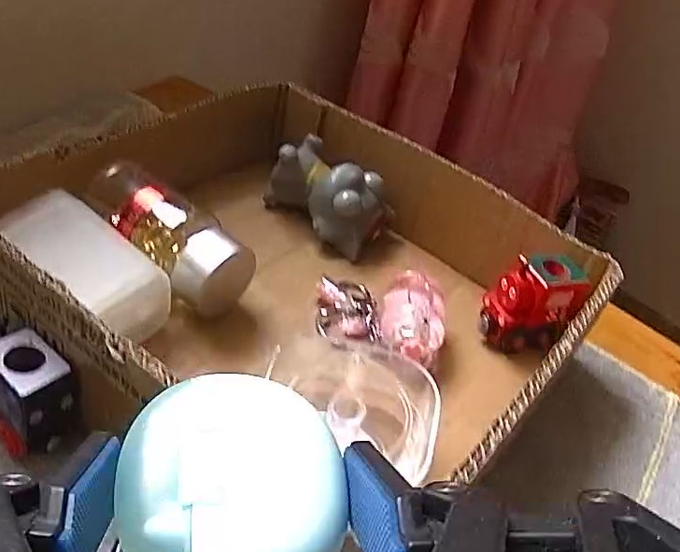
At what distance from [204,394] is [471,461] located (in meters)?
0.136

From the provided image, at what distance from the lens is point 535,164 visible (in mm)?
1048

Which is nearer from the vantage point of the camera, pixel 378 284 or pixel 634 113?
pixel 378 284

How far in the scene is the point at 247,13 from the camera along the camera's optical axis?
64.4 cm

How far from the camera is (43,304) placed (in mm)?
263

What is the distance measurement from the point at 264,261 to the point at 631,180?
1.110 meters

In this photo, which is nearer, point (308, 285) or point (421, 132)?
point (308, 285)

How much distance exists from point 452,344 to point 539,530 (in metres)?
0.293

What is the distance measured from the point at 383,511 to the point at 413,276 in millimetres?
264

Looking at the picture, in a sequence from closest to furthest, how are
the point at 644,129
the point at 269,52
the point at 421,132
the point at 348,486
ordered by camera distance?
the point at 348,486, the point at 269,52, the point at 421,132, the point at 644,129

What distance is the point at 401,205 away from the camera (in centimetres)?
44.7

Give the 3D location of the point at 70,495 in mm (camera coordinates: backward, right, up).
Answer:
(-98, -41, -34)

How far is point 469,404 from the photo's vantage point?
0.349 m

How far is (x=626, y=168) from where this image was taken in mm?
1294

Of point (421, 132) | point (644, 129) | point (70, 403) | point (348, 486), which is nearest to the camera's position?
point (348, 486)

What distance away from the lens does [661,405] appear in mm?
403

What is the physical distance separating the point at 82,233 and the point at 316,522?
0.778 feet

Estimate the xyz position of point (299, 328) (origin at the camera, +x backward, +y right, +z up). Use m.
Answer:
(-0.357, -0.021, -0.027)

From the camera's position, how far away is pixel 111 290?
0.965ft

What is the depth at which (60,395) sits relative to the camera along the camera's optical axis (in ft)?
0.869

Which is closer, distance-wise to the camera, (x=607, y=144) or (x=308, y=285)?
(x=308, y=285)

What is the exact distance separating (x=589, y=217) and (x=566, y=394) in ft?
3.213

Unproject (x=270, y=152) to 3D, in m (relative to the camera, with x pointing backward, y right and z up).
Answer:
(-0.486, -0.048, 0.087)
